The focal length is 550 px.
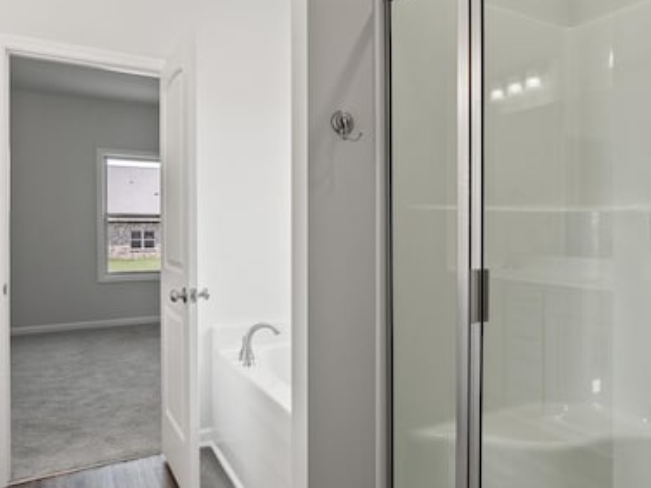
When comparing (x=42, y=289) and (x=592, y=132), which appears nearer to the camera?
(x=592, y=132)

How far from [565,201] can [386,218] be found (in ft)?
1.98

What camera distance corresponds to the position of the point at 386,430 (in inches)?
61.8

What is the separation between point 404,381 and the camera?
4.93 feet

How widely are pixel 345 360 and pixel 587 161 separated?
34.4 inches

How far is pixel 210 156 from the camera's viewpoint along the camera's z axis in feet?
10.4

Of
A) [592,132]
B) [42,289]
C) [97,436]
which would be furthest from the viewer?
[42,289]

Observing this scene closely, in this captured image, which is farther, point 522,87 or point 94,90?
point 94,90

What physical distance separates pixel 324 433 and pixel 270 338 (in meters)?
1.71

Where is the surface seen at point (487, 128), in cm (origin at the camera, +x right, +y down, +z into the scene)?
(37, -26, 119)

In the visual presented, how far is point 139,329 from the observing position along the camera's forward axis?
6741 mm

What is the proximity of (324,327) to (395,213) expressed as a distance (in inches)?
14.6

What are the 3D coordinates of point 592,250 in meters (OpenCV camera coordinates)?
(0.50, 0.01, 0.97)

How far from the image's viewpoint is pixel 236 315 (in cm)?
325

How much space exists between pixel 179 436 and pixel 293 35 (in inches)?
73.0

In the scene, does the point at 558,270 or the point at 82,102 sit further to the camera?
the point at 82,102

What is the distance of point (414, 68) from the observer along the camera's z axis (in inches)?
55.7

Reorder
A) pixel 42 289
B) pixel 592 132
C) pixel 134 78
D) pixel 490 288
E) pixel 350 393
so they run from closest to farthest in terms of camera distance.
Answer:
pixel 592 132 → pixel 490 288 → pixel 350 393 → pixel 134 78 → pixel 42 289

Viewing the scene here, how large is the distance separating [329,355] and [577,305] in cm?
73

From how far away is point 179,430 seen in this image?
8.40 feet

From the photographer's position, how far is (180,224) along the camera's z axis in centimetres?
249

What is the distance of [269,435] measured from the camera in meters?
2.22

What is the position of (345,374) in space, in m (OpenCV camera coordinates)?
(0.06, 0.37, 1.56)
